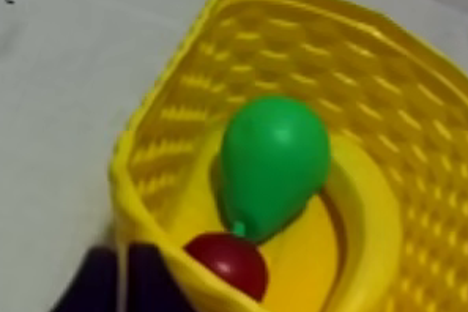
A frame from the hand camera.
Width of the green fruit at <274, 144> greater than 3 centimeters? yes
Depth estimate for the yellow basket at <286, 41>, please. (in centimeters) approximately 34.9 centimeters
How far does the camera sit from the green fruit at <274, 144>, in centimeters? approximately 31.1 centimeters
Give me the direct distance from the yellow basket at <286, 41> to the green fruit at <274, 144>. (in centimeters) approximately 7.1 centimeters
